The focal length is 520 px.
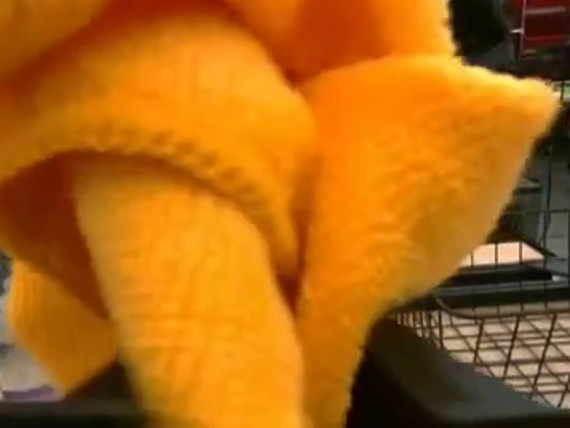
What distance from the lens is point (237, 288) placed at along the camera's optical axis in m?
0.061

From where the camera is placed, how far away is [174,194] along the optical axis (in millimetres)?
62

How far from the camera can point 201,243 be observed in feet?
0.200

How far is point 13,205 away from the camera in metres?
0.069

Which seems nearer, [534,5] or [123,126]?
[123,126]

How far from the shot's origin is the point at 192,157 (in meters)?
0.062

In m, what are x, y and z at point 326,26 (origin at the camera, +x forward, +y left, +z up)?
(0.075, -0.006, 0.027)

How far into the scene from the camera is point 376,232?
71 mm

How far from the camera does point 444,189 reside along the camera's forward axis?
73 mm

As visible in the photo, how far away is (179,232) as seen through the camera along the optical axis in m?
0.061

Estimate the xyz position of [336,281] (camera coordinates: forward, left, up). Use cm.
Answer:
(6.9, -0.6, -0.9)

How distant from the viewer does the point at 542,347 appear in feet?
1.912

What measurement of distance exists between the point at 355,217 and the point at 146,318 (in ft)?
0.099

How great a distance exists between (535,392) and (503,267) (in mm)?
239

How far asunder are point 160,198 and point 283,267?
0.73 inches

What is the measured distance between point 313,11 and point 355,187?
26 millimetres

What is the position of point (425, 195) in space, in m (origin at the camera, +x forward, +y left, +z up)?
(0.072, -0.019, 0.003)

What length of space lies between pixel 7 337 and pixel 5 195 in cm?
47.2

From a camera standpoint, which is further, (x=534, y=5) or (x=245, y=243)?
(x=534, y=5)
